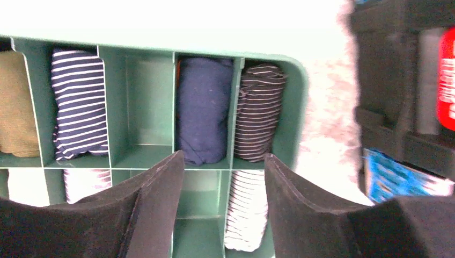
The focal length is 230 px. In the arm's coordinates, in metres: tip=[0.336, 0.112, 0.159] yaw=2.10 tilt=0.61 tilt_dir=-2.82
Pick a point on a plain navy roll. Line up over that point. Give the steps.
Plain navy roll: at (203, 113)
Spot straight below the gripper: (213, 121)
Offset right in the image ≈ -0.011 m
Offset up in the image ≈ 0.010 m
Image right, in the arm's axes = (cos(yaw), sin(yaw)) = (cos(2.10), sin(2.10)) = (-0.505, 0.863)
Image up, in the arm's axes = (-sin(yaw), cos(yaw)) = (-0.863, -0.505)
Move = offset right * image right + offset up * image up = -0.011 * (-0.505, 0.863) + 0.010 * (-0.863, -0.505) = (-0.003, -0.015) m
New position = tip + move = (0.336, 0.112) + (-0.003, -0.015) = (0.333, 0.097) m
Distance to move = sqrt((-0.003)^2 + (-0.015)^2) = 0.015 m
Lined up before moving (within 0.02 m)? 0.015 < 0.02, so yes
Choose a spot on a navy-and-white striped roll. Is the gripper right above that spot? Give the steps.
Navy-and-white striped roll: at (80, 110)
Spot straight below the gripper: (213, 121)
Offset right in the image ≈ -0.124 m
Offset up in the image ≈ 0.017 m
Image right, in the arm's axes = (cos(yaw), sin(yaw)) = (cos(2.10), sin(2.10)) = (-0.505, 0.863)
Image up, in the arm's axes = (-sin(yaw), cos(yaw)) = (-0.863, -0.505)
Move = offset right * image right + offset up * image up = -0.124 * (-0.505, 0.863) + 0.017 * (-0.863, -0.505) = (0.048, -0.116) m
New position = tip + move = (0.336, 0.112) + (0.048, -0.116) = (0.384, -0.004) m
Distance to move = sqrt(0.048^2 + (-0.116)^2) = 0.126 m
Lined up (within 0.02 m)? 0.126 >= 0.02, so no
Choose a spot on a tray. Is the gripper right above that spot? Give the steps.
Tray: at (150, 107)
Spot straight below the gripper: (213, 121)
Offset right in the image ≈ -0.073 m
Offset up in the image ≈ 0.007 m
Image right, in the arm's axes = (cos(yaw), sin(yaw)) = (cos(2.10), sin(2.10)) = (-0.505, 0.863)
Image up, in the arm's axes = (-sin(yaw), cos(yaw)) = (-0.863, -0.505)
Move = offset right * image right + offset up * image up = -0.073 * (-0.505, 0.863) + 0.007 * (-0.863, -0.505) = (0.031, -0.067) m
New position = tip + move = (0.336, 0.112) + (0.031, -0.067) = (0.367, 0.045) m
Distance to move = sqrt(0.031^2 + (-0.067)^2) = 0.074 m
Lined up (within 0.02 m)? 0.074 >= 0.02, so no
